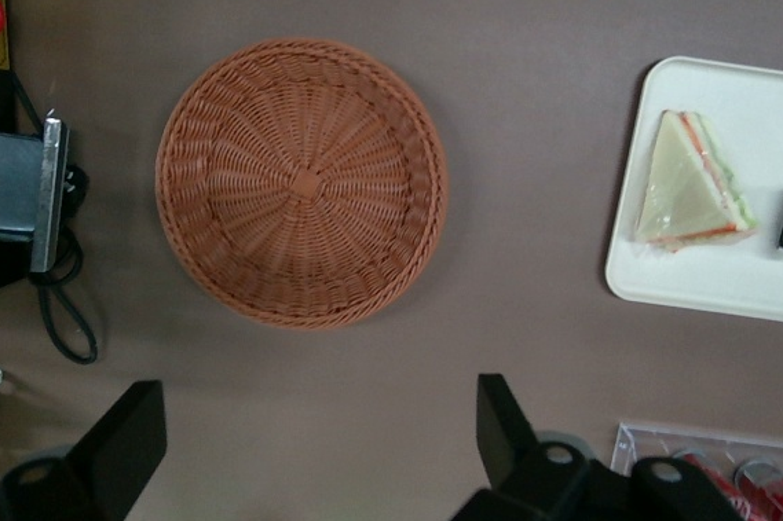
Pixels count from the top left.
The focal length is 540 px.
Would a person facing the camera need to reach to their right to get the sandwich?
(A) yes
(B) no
(B) no
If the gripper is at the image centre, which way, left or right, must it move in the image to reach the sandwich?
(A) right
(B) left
(A) right
